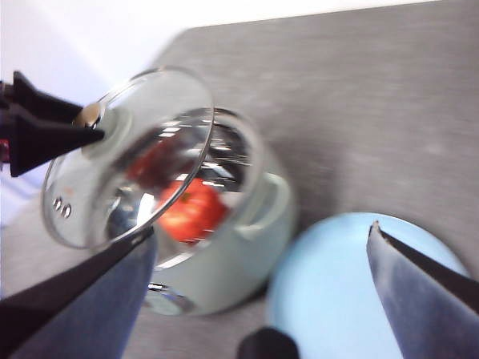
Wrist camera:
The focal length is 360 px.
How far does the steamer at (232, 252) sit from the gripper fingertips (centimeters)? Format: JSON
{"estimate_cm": 24.7}

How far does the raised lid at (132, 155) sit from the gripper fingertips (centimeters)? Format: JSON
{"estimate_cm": 36.9}

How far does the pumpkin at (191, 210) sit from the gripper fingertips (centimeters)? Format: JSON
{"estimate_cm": 30.9}

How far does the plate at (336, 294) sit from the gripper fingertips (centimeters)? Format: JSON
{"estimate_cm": 30.1}

